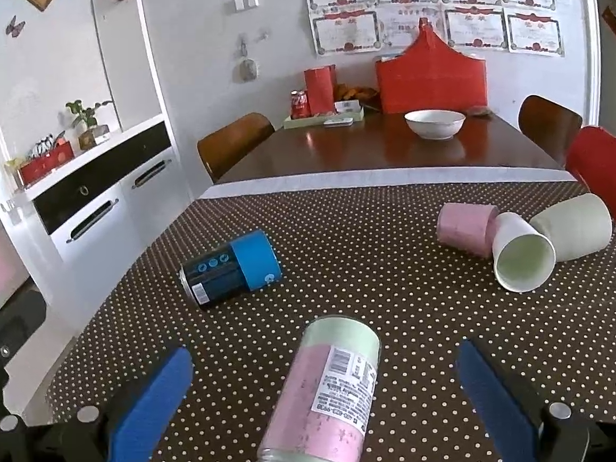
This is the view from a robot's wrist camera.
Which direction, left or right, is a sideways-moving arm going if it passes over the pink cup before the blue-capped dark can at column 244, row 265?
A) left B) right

A) left

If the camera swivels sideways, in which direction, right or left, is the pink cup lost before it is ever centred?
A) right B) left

B) left

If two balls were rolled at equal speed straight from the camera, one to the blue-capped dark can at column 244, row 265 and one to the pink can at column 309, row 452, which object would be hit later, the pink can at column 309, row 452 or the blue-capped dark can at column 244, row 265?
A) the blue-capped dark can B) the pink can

A) the blue-capped dark can

